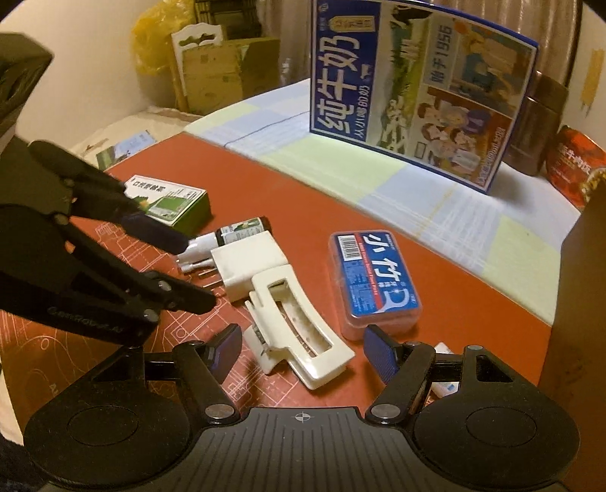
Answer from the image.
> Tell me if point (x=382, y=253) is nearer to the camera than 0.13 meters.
nope
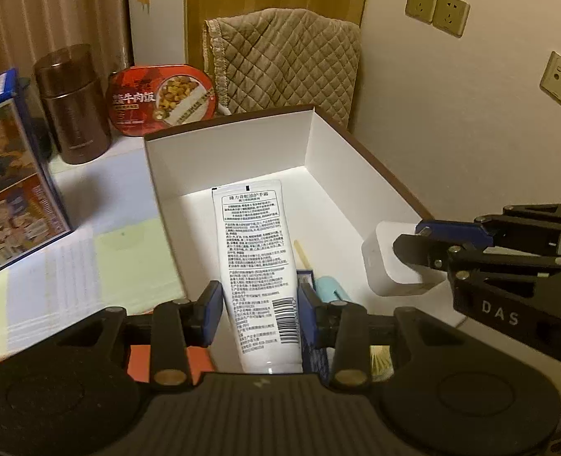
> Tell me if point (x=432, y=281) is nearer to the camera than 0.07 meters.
nope
